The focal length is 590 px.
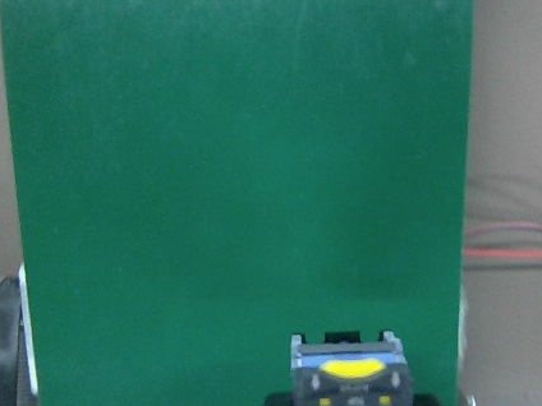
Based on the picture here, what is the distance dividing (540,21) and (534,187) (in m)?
0.074

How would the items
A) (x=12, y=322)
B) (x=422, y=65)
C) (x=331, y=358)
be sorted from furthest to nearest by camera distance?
(x=12, y=322) → (x=422, y=65) → (x=331, y=358)

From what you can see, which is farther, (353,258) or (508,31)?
(508,31)

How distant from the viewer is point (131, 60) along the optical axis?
0.195 metres

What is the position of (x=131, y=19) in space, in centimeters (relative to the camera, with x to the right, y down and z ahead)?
(-4.4, -5.8, 19.3)

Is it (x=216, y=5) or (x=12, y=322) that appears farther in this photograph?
(x=12, y=322)

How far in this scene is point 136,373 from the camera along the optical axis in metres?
0.212

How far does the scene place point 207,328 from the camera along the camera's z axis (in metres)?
0.209

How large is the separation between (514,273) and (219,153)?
161 mm

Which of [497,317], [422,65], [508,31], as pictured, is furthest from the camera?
[497,317]

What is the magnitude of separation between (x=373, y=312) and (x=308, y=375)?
63 mm

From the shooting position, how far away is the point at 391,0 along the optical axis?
189 millimetres

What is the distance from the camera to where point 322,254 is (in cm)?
20.3

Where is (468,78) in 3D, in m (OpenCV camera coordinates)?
(0.064, -0.041, 0.191)

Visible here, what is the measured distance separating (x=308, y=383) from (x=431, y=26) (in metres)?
0.118

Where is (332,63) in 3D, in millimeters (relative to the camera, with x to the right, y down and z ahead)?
(20, -45, 193)

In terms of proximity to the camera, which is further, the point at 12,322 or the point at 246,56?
the point at 12,322

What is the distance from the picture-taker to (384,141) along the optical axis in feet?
0.643

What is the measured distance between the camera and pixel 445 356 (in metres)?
0.207

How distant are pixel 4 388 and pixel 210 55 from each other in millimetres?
147

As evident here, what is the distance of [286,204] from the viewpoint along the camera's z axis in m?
0.201

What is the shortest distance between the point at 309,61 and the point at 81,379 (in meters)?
0.136

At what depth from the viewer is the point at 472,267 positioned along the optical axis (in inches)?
10.85
